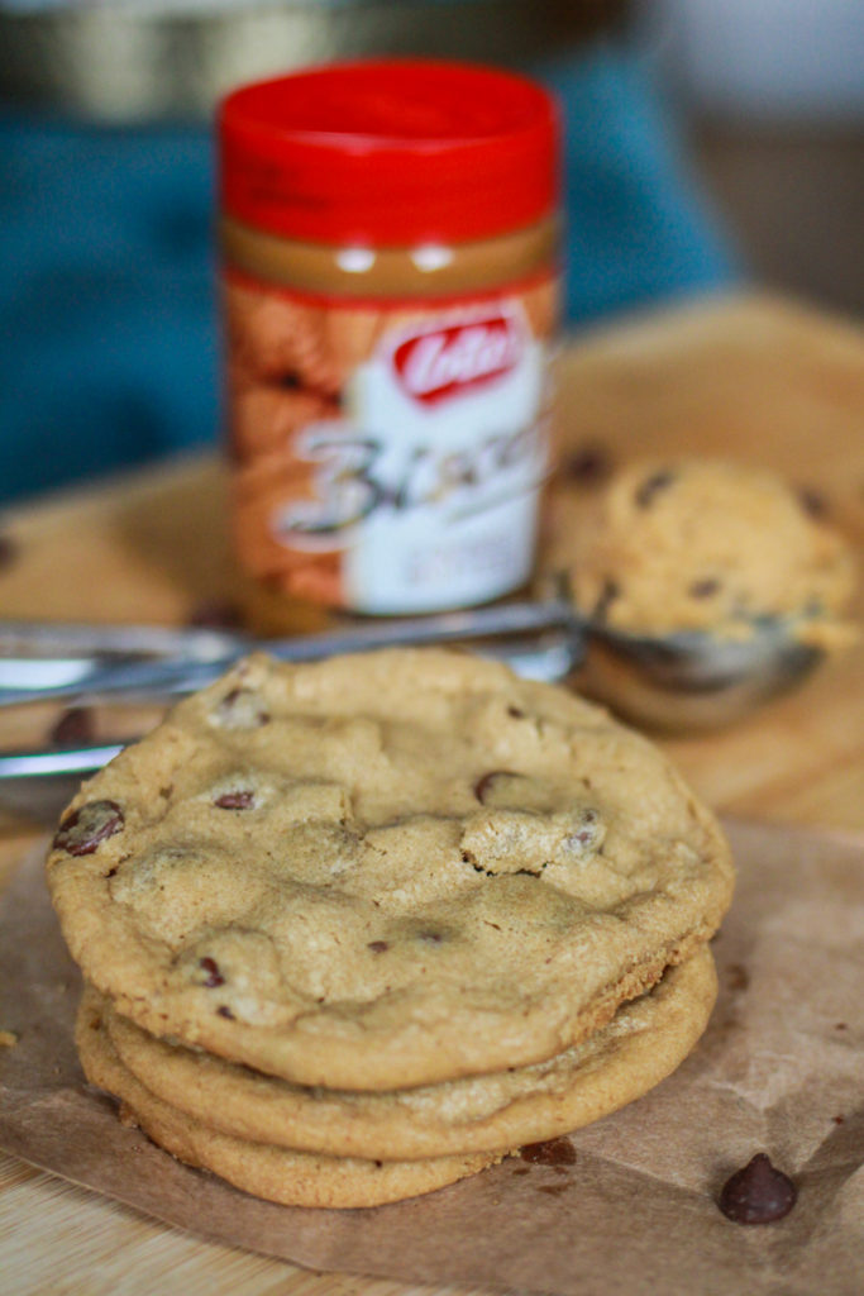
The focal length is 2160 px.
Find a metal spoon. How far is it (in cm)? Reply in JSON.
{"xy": [693, 673], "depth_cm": 44.4}
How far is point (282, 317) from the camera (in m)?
0.43
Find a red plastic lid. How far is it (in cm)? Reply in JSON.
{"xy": [390, 153], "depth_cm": 40.6}
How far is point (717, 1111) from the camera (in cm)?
35.7
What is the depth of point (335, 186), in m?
0.41
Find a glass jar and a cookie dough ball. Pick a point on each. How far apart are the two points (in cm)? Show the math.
Glass jar: pixel (387, 332), depth ≈ 42.2 cm
Cookie dough ball: pixel (705, 552), depth ≈ 44.7 cm
Difference across the image ≈ 7.8 cm
Depth difference = 44.7 - 42.2 = 2.5 cm
Distance = √(difference across the image² + depth difference²) = √(7.8² + 2.5²) = 8.2 cm
